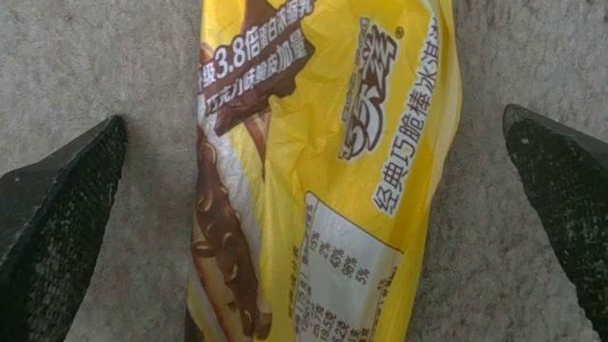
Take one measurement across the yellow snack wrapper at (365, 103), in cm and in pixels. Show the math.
Actual size: about 6.8 cm
Edge pixels: (197, 95), (460, 109)
Apparent size = sqrt((460 - 197)^2 + (109 - 95)^2) = 263 px
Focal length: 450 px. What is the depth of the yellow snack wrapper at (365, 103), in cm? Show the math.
Distance = focal length * actual size / apparent size = 450 * 6.8 / 263 = 11.6 cm
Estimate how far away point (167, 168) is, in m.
0.133
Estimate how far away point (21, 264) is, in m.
0.077
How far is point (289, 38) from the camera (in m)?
0.110
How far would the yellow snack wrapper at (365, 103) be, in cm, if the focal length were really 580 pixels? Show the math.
Distance = focal length * actual size / apparent size = 580 * 6.8 / 263 = 15.0 cm
